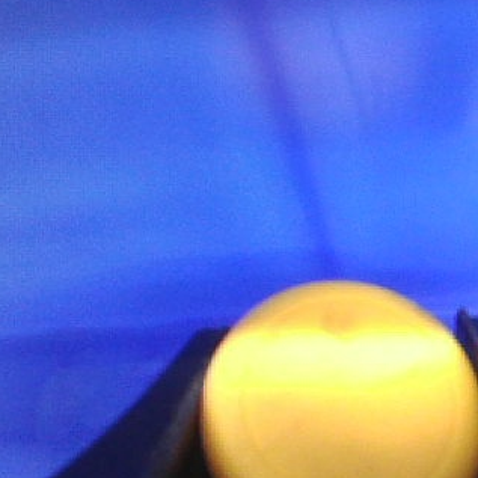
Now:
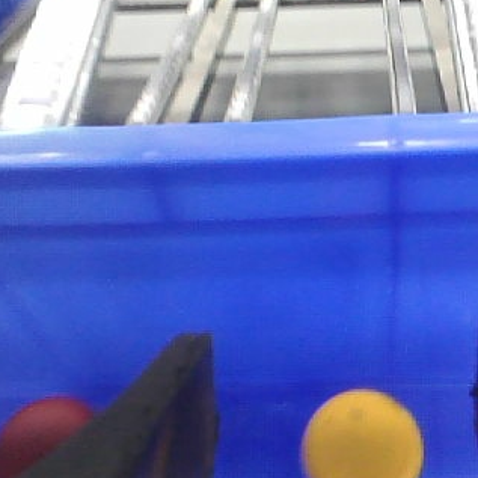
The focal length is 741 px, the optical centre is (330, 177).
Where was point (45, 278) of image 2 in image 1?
out of view
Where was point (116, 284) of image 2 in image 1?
out of view
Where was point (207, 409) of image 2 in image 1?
on the gripper
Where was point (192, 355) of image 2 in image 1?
on the gripper
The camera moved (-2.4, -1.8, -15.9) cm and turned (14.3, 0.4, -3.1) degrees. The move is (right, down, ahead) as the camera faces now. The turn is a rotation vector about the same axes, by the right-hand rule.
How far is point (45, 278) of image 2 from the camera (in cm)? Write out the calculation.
Match in image 1: out of view, so can't triangulate
Depth ≈ 25.8 cm
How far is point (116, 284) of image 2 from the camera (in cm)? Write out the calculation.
Match in image 1: out of view, so can't triangulate
Depth ≈ 26.1 cm
